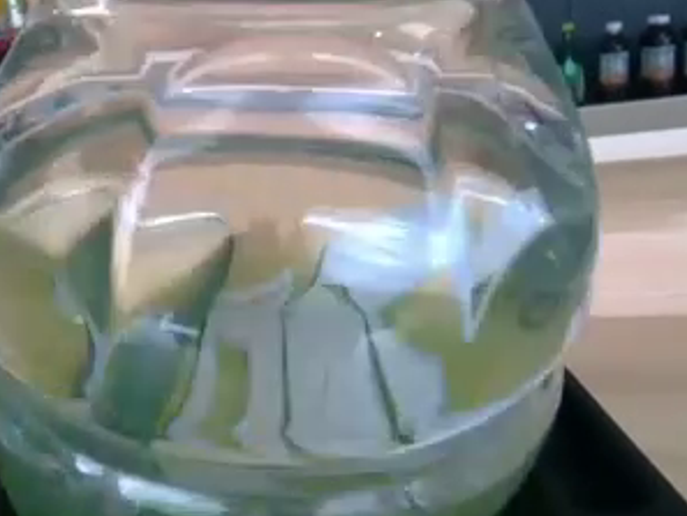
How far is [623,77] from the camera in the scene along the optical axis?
189.1cm

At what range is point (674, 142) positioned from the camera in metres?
0.57

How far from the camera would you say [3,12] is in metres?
2.02

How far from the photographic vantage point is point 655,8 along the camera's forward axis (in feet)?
6.53

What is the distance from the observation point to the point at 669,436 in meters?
0.52

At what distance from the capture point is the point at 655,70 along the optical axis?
6.107 feet

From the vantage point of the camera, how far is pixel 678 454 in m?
0.50

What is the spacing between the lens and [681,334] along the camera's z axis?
646 millimetres

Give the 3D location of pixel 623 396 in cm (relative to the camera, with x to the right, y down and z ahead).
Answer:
(19.0, 9.8, 56.8)

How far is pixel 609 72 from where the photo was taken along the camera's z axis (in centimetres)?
190.1

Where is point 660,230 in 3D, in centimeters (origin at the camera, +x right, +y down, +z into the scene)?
(24.3, -2.0, 65.8)
